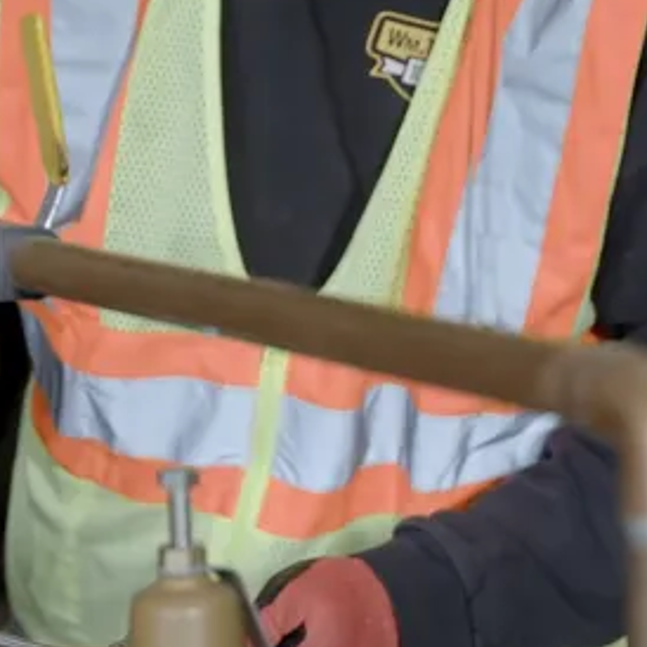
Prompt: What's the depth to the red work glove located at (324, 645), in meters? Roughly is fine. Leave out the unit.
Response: 1.67

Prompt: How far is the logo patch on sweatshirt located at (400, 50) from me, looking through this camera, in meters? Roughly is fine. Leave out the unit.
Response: 1.88

